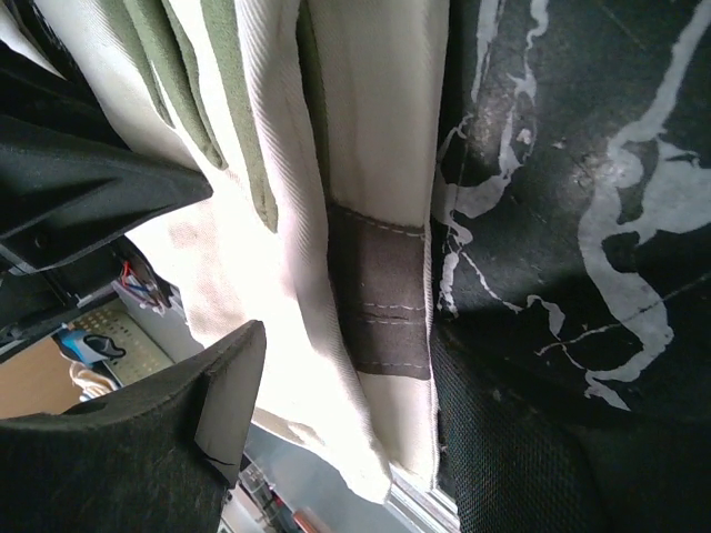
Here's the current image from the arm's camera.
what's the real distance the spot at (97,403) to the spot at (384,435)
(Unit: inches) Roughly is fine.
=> 6
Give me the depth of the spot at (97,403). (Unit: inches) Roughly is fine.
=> 3
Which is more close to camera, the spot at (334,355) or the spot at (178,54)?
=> spot at (178,54)
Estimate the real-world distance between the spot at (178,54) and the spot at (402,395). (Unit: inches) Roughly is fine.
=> 6
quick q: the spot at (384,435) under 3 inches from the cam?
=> nope
